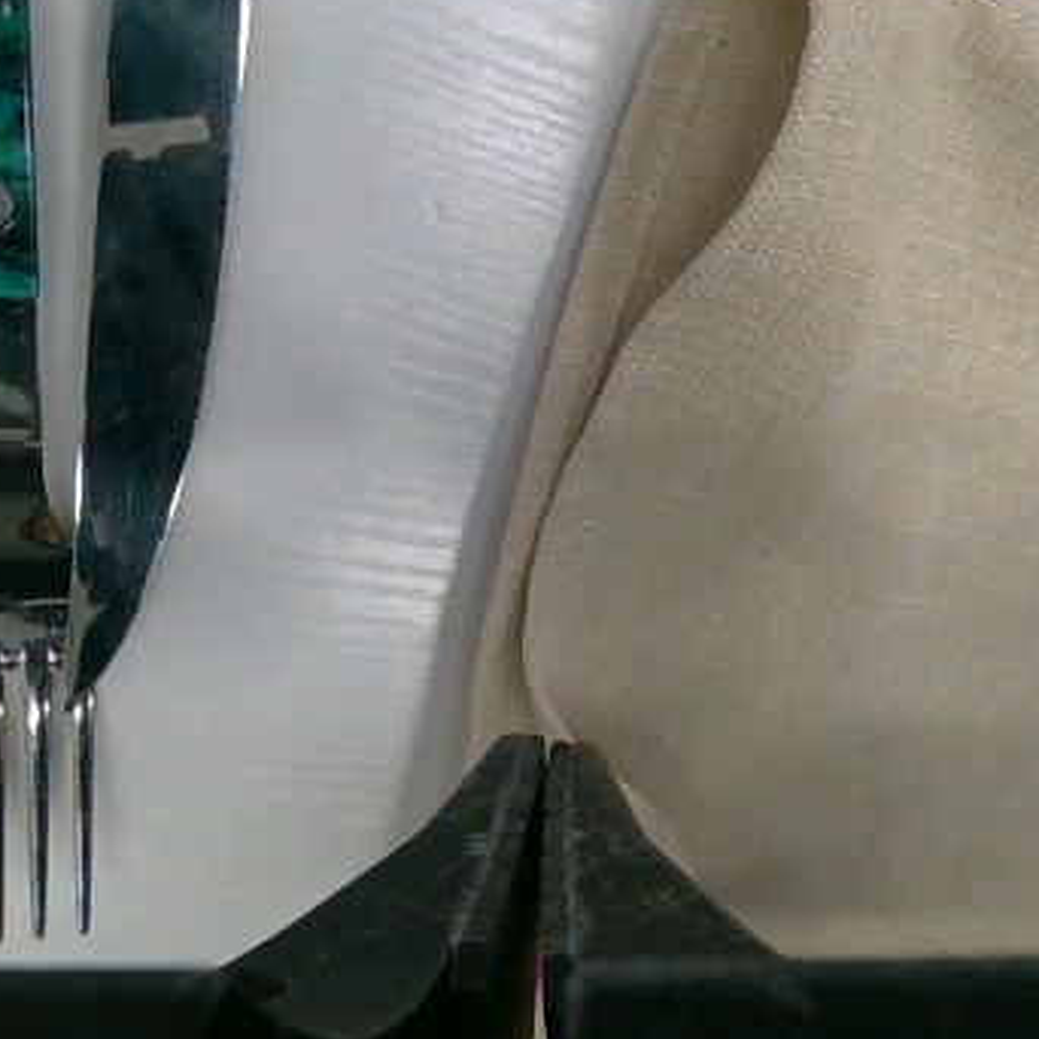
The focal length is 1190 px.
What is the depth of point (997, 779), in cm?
27.0
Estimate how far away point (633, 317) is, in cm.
19.6
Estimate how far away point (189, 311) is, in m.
0.173
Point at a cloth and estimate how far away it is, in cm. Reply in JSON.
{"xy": [1031, 514], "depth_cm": 24.3}
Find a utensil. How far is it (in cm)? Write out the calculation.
Position in the image: (174, 59)
Opposite edges: (91, 288), (218, 296)
Size in pixels = √((218 - 91)² + (296 - 288)²) = 127 px
Physical size ≈ 1.7 cm
Distance = focal length · physical size / size in pixels = 1190 · 1.7 / 127 = 15.9 cm
